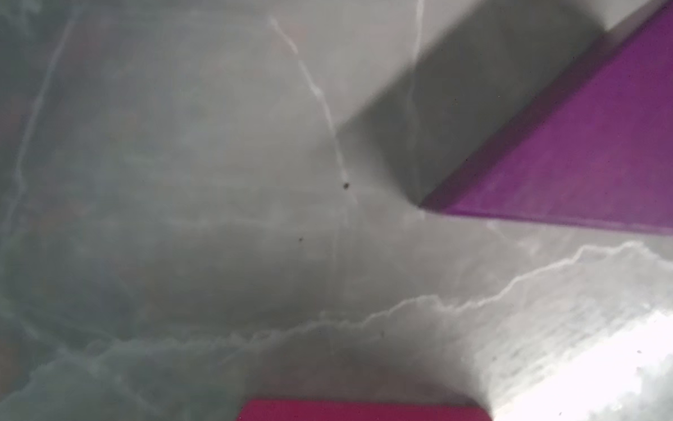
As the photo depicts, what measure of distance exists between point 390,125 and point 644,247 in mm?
68

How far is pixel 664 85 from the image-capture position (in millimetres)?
59

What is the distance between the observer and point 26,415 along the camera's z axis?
103 mm

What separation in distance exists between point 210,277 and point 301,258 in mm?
23

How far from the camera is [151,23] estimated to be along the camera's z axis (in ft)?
0.315

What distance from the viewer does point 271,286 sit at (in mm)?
95

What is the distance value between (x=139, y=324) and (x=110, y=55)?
6.1cm

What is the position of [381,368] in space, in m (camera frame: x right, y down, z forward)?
(0.012, 0.038, 0.092)

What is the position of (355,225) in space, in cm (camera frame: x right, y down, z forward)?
(0.5, 0.4, 9.2)

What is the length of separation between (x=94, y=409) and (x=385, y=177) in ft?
0.305

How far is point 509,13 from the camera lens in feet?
0.284

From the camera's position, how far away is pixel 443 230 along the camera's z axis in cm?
8.9

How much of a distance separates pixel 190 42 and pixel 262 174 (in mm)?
33

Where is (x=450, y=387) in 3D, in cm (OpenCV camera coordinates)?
(2.9, 4.2, 9.1)

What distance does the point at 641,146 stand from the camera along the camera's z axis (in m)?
0.060

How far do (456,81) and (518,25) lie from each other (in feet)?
0.061

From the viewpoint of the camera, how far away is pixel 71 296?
0.330 ft

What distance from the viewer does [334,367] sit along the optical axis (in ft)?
0.308
